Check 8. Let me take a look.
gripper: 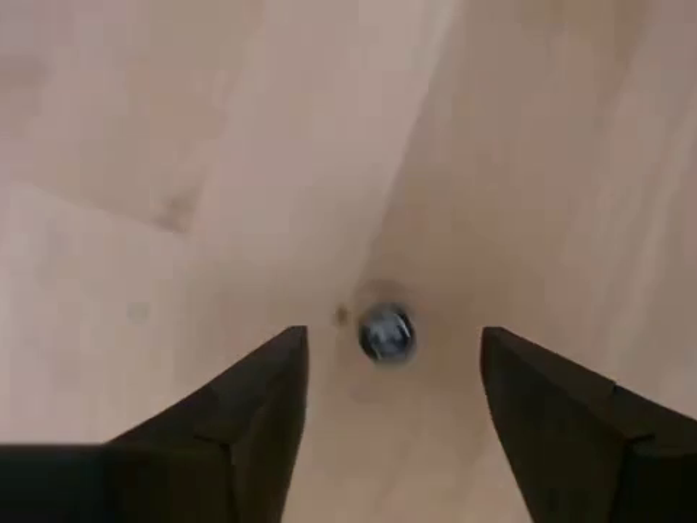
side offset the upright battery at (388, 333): 0.4 cm left
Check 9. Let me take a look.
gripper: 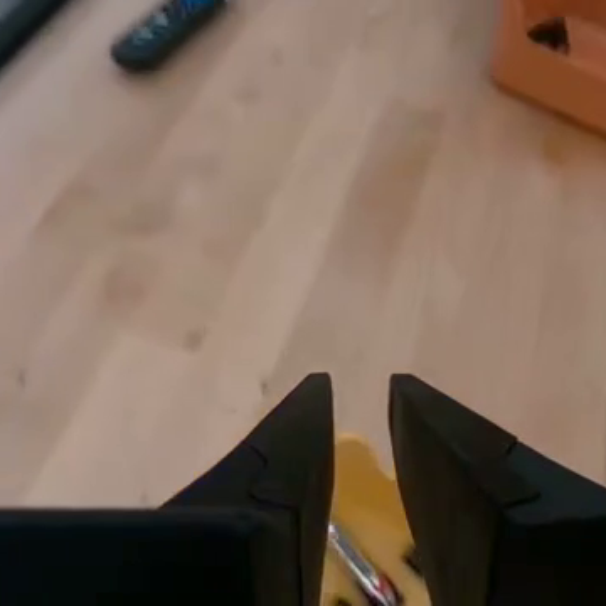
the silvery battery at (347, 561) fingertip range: 18.3 cm
